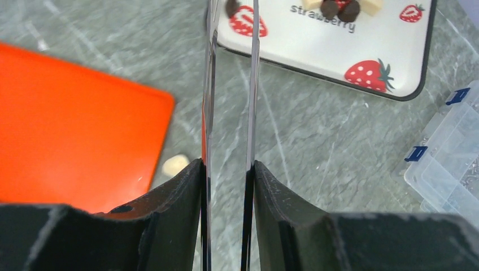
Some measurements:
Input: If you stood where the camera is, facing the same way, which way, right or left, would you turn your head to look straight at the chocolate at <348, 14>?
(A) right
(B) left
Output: (A)
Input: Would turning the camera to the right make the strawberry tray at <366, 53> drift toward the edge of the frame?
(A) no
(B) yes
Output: (A)
